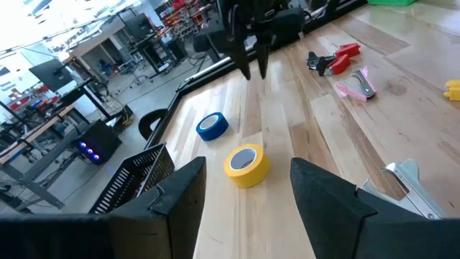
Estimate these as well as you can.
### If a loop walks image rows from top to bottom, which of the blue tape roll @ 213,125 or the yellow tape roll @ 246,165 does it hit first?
the blue tape roll

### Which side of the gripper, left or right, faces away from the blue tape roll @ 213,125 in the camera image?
right

